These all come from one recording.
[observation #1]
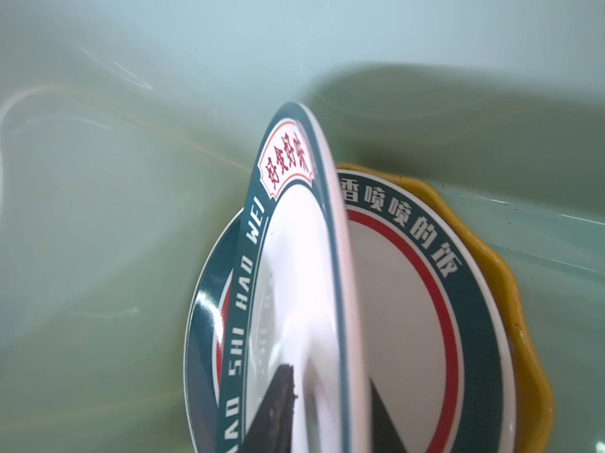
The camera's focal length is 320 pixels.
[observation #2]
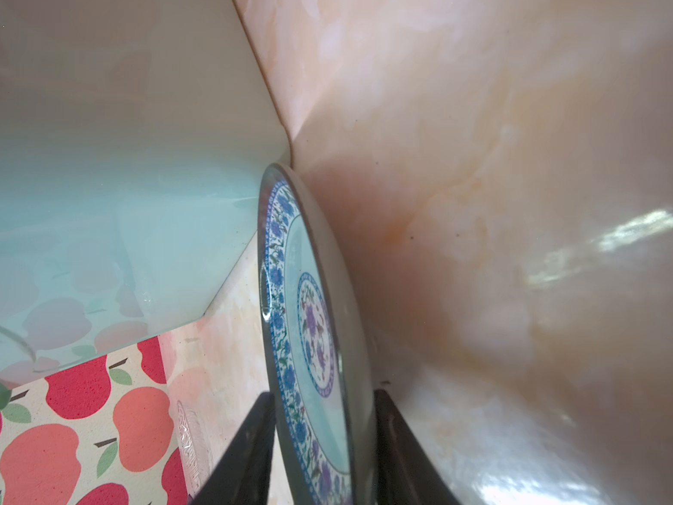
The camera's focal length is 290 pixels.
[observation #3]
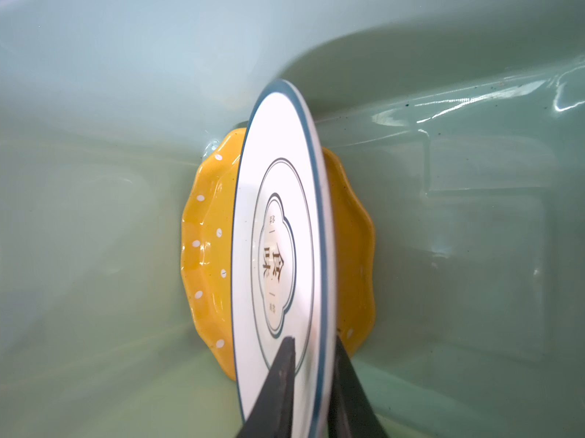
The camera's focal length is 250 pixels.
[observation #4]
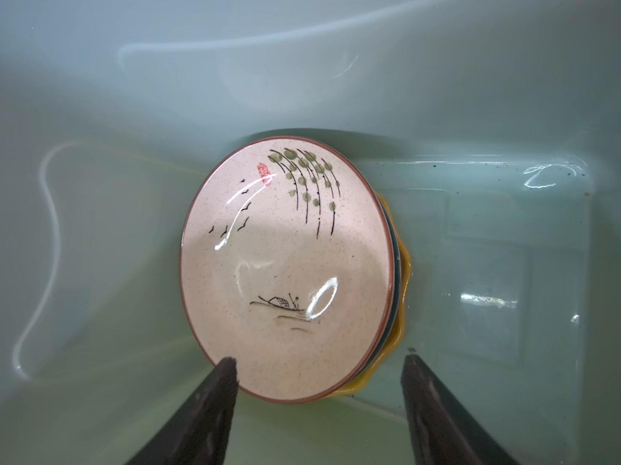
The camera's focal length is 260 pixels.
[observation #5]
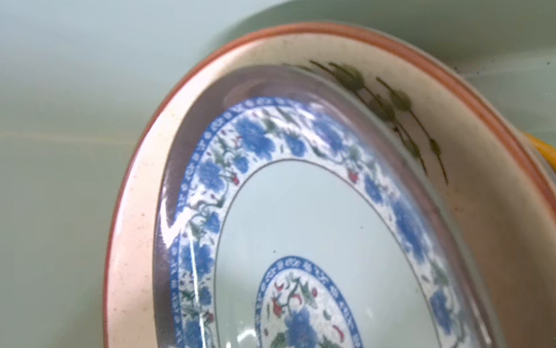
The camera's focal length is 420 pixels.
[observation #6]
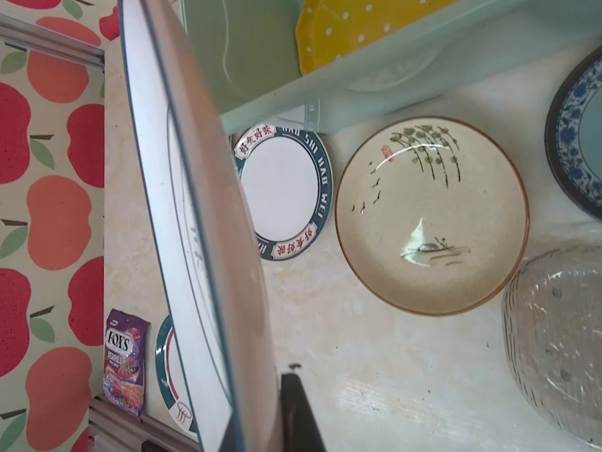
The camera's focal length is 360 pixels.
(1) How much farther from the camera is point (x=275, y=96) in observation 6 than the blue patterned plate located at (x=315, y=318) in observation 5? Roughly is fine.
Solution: 5 inches
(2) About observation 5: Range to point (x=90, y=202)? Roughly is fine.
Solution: ~8 inches
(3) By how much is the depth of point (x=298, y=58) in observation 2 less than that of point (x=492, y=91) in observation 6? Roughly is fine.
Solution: 8 inches
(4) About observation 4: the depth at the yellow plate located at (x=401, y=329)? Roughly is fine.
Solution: ~8 inches
